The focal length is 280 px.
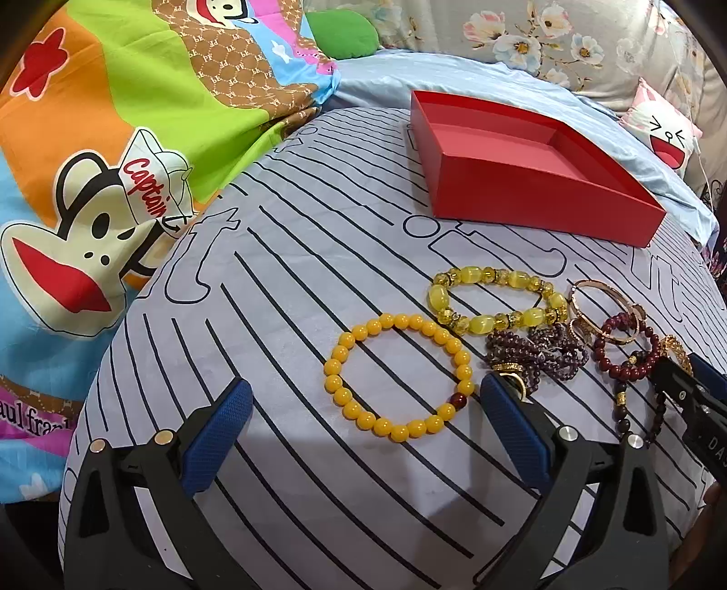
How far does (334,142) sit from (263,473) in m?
0.308

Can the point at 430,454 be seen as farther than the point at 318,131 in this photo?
No

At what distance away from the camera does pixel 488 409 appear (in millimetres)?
100

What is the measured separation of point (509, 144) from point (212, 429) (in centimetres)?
40.7

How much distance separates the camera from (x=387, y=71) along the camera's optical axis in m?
0.468

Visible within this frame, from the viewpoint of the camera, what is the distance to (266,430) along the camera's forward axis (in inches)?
4.11

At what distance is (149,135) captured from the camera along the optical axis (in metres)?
0.182

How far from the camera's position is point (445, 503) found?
0.084 metres

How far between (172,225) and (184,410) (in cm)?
20.9

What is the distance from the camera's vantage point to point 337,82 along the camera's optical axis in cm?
41.4

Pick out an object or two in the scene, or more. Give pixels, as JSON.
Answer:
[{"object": "yellow bead bracelet", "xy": [400, 376]}]

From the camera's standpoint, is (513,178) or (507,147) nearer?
(513,178)

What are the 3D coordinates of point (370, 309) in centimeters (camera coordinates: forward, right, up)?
(14.2, 0.3, -0.7)

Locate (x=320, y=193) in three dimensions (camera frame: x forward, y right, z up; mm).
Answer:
(210, -35, 80)

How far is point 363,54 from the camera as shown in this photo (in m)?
0.771

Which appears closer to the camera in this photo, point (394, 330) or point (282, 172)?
point (394, 330)

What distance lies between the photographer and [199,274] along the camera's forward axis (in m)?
0.158

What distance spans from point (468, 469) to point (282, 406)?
0.275 feet
